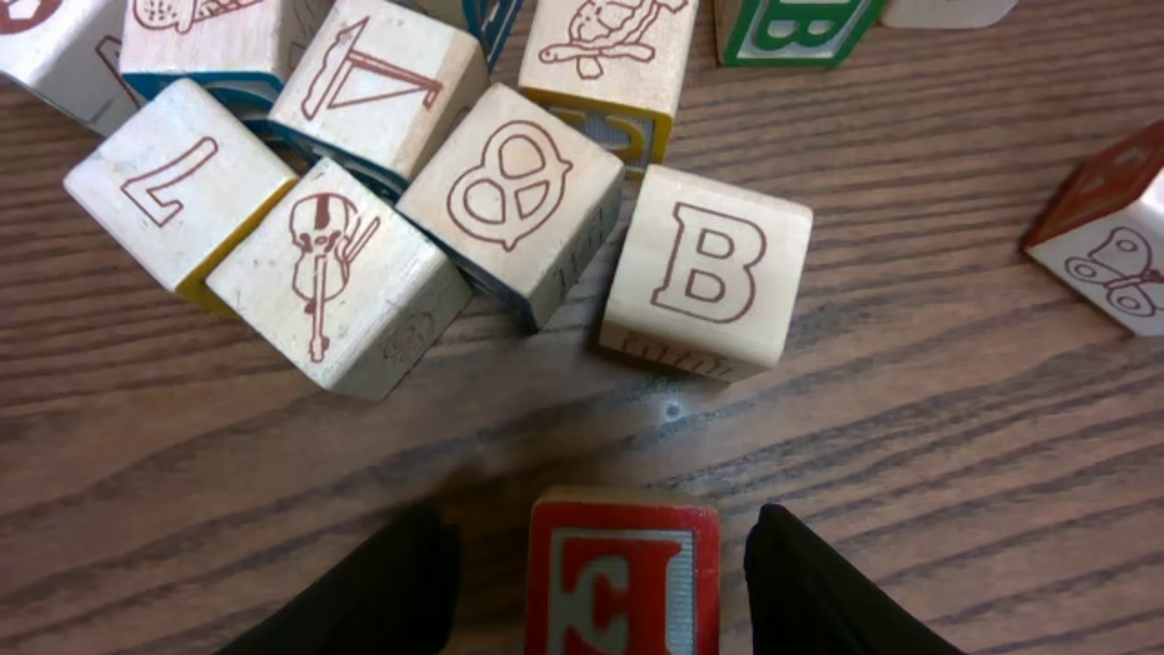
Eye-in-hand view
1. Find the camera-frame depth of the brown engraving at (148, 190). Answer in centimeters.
10.3 cm
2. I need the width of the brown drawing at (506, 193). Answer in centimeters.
1.6 cm
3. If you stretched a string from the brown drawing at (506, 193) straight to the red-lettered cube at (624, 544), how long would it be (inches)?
2.4 in
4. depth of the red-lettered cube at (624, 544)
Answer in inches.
3.5 in
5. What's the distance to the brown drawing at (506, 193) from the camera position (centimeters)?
10.3 cm
